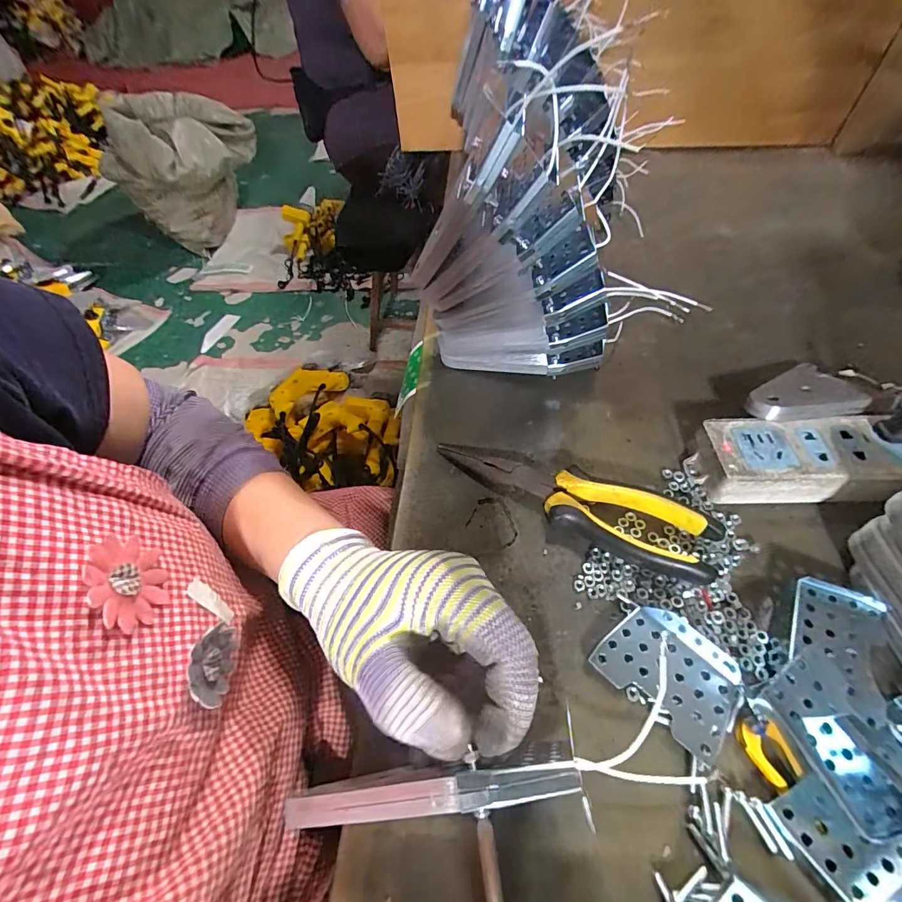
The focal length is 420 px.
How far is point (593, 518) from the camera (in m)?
0.28
